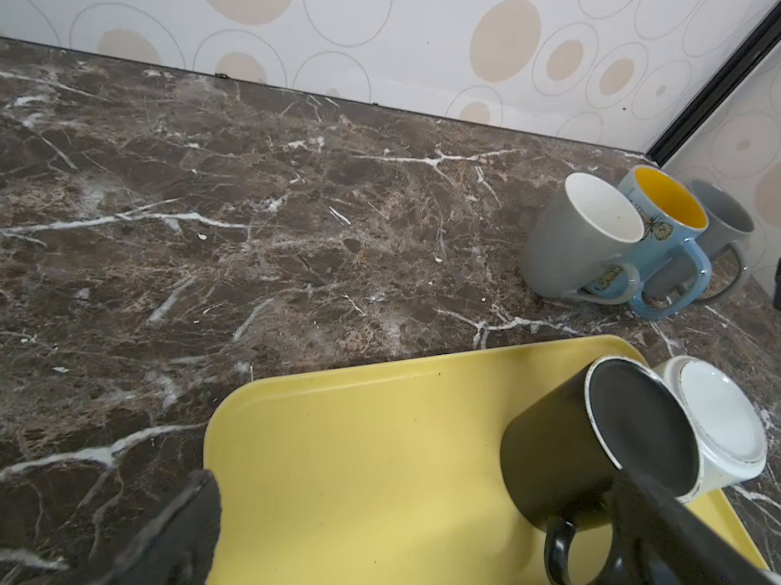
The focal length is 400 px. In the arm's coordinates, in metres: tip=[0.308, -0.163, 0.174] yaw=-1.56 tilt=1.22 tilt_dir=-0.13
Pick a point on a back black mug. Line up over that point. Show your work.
Back black mug: at (609, 442)
Spot straight below the gripper: (306, 582)
Offset right in the image: about 0.138 m
Offset up in the image: about 0.051 m
Image right, in the arm's axes = (cos(yaw), sin(yaw)) = (cos(-1.56), sin(-1.56)) = (0.011, -1.000)
Image up, in the arm's axes = (-sin(yaw), cos(yaw)) = (1.000, 0.011)
Move = offset right * image right + offset up * image up = 0.138 * (0.011, -1.000) + 0.051 * (1.000, 0.011) = (0.053, -0.137) m
New position = tip + move = (0.308, -0.163) + (0.053, -0.137) = (0.361, -0.300) m
Length of the move = sqrt(0.053^2 + (-0.137)^2) = 0.147 m
Lined up to begin with (within 0.02 m)? 0.147 >= 0.02, so no
